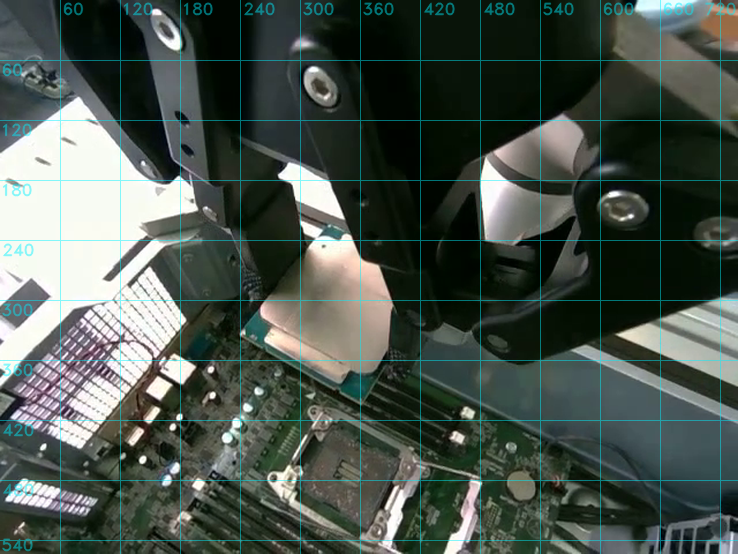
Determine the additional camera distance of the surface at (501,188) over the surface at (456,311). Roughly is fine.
290 millimetres
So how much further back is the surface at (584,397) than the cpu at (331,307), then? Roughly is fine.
193 millimetres
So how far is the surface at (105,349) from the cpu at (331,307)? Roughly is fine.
207 millimetres
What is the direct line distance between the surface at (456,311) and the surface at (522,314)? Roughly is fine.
20 millimetres
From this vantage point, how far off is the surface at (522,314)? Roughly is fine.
93 millimetres
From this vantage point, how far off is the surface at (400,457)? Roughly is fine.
336 millimetres
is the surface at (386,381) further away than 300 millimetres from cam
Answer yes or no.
yes
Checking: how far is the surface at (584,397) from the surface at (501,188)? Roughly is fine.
184 millimetres
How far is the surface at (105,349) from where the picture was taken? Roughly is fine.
281 millimetres
